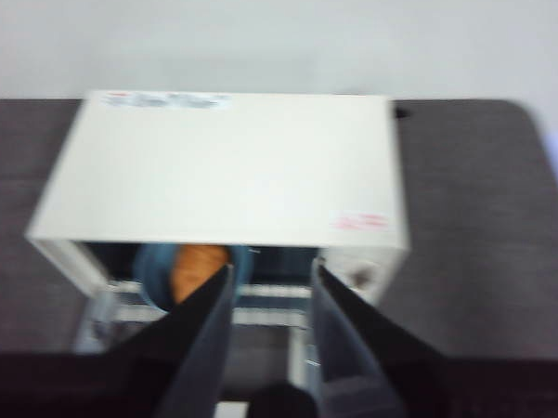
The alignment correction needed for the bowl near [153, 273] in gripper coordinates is 13.8 cm left and 18.3 cm down.
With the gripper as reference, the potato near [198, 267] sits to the left.
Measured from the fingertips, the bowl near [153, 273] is 37.2 cm away.
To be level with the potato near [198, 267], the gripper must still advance 27.3 cm.
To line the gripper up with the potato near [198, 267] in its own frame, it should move 8.3 cm left and 16.3 cm down.
